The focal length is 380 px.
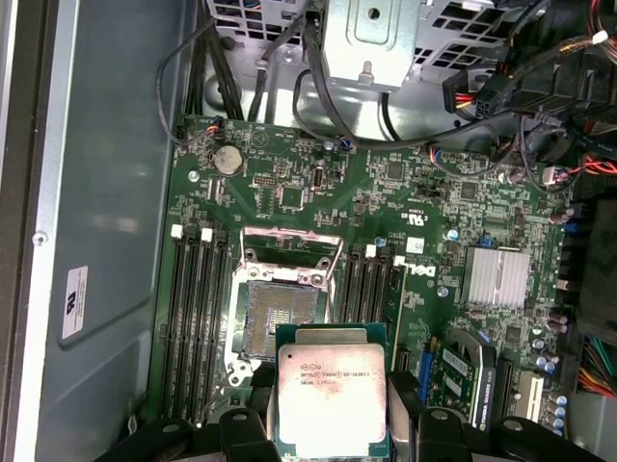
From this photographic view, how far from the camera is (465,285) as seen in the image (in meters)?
0.288

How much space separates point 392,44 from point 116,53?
0.137 metres

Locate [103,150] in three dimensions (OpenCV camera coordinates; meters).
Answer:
(-0.096, -0.040, 0.177)

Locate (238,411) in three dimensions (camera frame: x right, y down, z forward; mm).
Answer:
(-20, 50, 108)

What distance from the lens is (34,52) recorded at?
12.5cm

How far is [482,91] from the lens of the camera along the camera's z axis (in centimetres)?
20.3

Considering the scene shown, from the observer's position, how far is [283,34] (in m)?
0.264

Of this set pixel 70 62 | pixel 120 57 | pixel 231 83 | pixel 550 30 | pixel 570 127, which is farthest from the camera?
pixel 231 83

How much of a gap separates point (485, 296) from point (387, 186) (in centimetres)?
11.0

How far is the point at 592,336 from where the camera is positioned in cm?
26.2

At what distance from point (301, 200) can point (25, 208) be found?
0.180 metres

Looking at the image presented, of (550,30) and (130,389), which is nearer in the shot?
(550,30)

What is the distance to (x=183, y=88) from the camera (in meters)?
0.283

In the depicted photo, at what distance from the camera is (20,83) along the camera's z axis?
125 millimetres

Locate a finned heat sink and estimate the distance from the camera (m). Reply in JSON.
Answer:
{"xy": [497, 275], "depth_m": 0.283}

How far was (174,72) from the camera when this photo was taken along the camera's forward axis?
10.27 inches

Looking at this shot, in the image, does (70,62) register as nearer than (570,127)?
Yes

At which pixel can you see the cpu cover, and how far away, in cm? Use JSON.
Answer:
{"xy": [288, 235], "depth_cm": 28.2}
